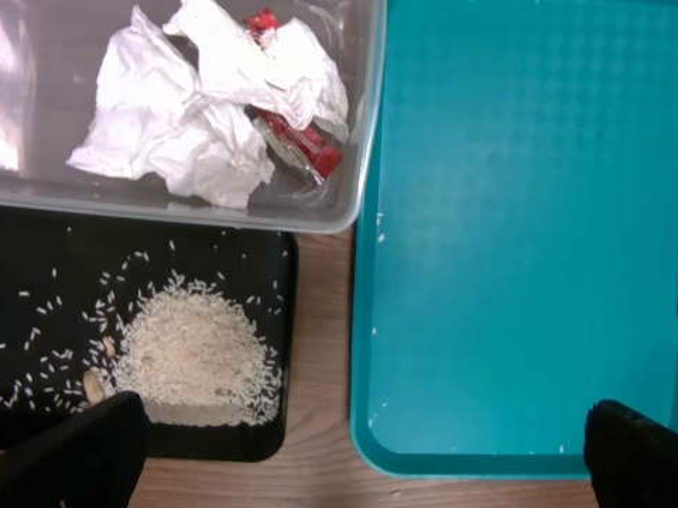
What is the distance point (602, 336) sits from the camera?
38.1cm

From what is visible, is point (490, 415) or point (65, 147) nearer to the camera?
point (65, 147)

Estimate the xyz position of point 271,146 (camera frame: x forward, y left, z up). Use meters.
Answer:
(0.331, 0.047, 0.077)

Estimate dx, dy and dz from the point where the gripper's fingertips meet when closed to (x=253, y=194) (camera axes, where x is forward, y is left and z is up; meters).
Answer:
(0.261, 0.070, 0.080)

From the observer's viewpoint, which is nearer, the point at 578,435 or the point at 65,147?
the point at 65,147

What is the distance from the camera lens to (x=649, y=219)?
0.370 meters

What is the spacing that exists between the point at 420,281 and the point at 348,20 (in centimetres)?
21.0

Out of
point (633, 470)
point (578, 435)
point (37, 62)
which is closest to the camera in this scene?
point (633, 470)

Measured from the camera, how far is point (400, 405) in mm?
389

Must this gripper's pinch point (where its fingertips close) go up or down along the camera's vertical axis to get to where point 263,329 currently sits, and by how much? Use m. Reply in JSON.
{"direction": "down", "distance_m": 0.027}

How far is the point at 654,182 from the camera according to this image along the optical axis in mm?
366

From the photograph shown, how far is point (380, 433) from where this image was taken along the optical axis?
39.1cm

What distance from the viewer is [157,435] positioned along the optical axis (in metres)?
0.388

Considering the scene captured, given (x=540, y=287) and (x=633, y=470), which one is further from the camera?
(x=540, y=287)

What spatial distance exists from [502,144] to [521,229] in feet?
0.234

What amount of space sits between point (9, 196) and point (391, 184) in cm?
25.8

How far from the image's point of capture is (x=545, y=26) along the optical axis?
35.3 centimetres

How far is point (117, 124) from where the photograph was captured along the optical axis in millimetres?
348

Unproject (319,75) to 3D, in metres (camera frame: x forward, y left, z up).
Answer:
(0.331, 0.013, 0.128)

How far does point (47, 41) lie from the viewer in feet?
1.155

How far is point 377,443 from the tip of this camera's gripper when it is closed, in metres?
0.325

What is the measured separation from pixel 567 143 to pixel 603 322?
0.157 m

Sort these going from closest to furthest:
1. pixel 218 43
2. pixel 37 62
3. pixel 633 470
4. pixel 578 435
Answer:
pixel 633 470, pixel 218 43, pixel 37 62, pixel 578 435

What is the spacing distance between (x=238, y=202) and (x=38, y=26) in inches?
7.99

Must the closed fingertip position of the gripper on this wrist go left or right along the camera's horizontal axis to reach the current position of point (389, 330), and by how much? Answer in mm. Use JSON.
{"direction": "right", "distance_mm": 37}

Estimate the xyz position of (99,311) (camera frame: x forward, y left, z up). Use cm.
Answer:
(37.8, 19.0, -4.6)

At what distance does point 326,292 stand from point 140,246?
152 millimetres
